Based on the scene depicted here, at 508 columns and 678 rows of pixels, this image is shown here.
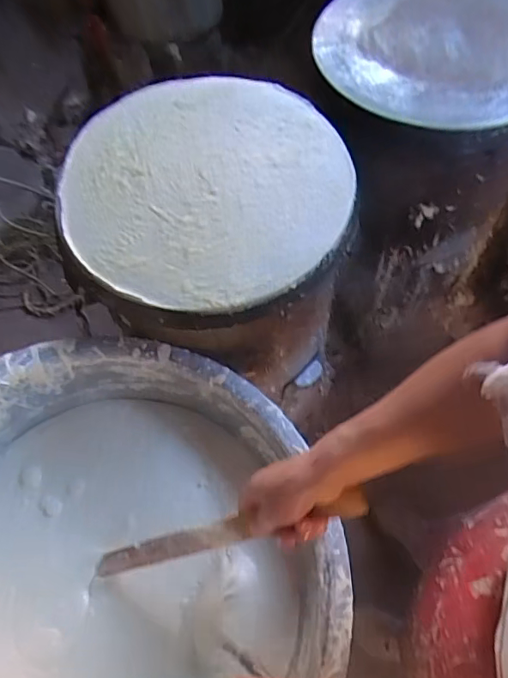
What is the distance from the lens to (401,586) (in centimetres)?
112.0

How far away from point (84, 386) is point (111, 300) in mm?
161

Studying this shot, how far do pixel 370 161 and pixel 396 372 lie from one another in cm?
73.0

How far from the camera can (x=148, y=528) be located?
2.060 ft

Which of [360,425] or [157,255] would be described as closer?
[360,425]

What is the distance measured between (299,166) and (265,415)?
1.024 ft

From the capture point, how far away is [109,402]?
0.706 metres

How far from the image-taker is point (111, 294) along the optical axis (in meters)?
0.574

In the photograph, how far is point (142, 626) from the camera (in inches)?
22.89

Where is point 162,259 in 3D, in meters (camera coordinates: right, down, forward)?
(-0.106, -0.092, 0.582)

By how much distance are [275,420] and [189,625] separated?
0.841ft

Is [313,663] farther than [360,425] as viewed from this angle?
Yes

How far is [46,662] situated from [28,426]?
0.927 feet

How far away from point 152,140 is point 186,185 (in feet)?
0.304

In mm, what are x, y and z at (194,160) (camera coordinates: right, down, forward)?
(-75, -224, 632)

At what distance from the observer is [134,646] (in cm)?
57.2

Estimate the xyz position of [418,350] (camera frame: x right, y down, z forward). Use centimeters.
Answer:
(41.1, 2.9, 125.3)

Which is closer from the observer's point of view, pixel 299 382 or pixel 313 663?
pixel 313 663

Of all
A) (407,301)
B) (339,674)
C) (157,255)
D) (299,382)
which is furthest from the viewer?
(407,301)

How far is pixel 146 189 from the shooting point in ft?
2.037

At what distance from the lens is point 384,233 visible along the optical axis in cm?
88.5

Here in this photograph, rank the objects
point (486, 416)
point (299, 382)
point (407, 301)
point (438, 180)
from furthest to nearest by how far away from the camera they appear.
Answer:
point (407, 301) > point (299, 382) > point (438, 180) > point (486, 416)

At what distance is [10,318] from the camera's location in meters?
1.463
